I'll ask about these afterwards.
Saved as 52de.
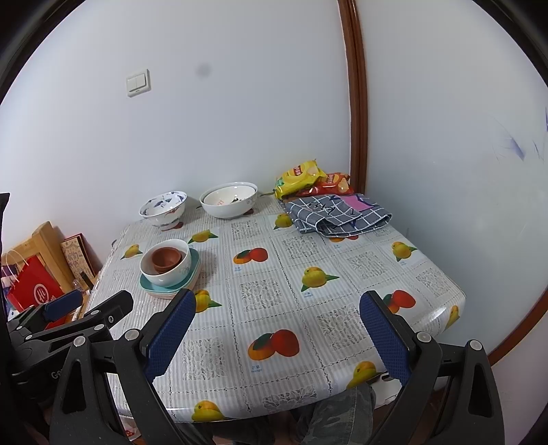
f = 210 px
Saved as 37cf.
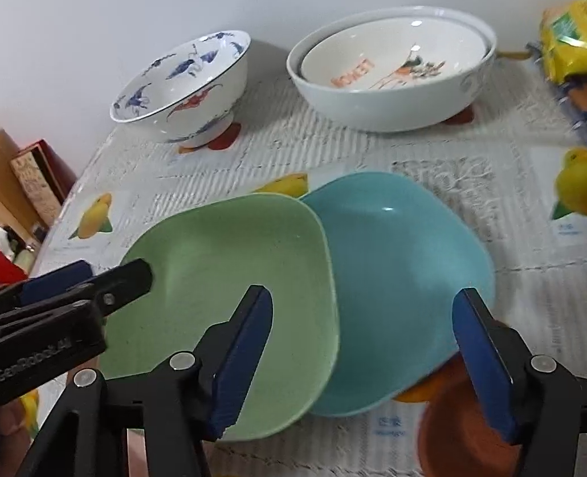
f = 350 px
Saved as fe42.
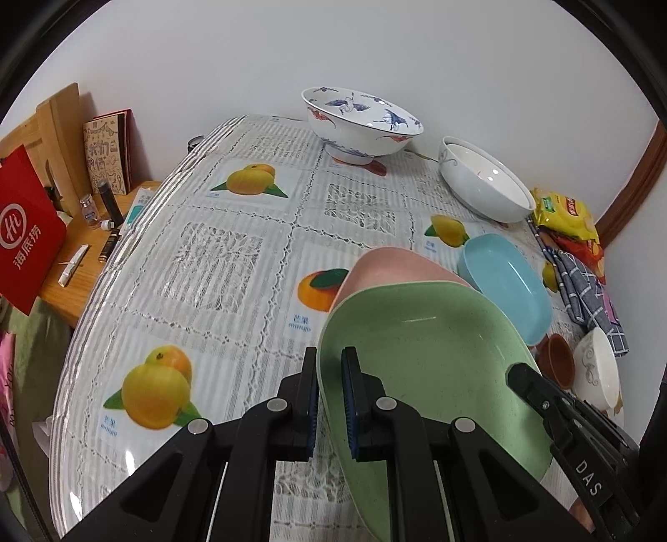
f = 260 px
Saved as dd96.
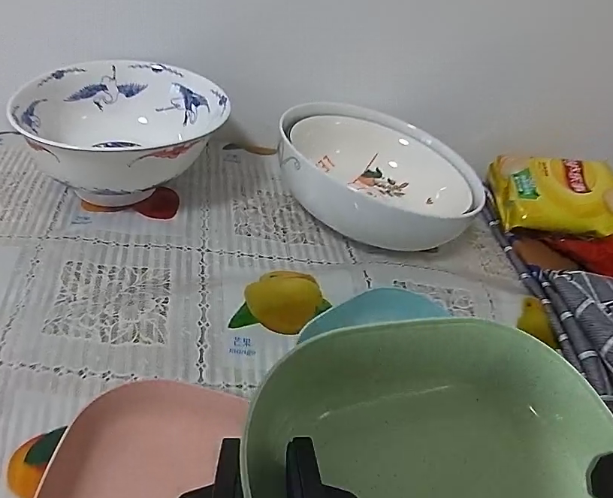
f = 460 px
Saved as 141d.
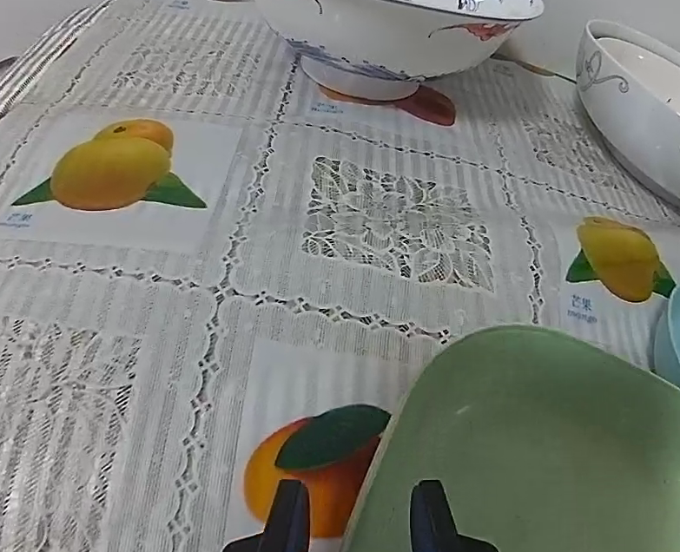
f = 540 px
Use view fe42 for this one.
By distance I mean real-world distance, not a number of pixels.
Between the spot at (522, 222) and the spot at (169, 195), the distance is 23.7 in.
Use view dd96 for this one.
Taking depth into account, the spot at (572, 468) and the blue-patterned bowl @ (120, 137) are 16.8 in apart.
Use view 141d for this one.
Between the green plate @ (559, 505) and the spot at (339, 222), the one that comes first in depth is the green plate @ (559, 505).
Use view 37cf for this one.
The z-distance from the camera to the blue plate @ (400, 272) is 8.3 in.
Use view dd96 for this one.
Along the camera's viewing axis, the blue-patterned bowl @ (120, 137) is 16.0 in out.
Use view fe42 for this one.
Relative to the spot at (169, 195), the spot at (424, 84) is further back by 3.1 in.
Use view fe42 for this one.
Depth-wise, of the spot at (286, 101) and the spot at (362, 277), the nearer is the spot at (362, 277).
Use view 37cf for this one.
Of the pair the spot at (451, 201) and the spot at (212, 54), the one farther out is the spot at (212, 54).
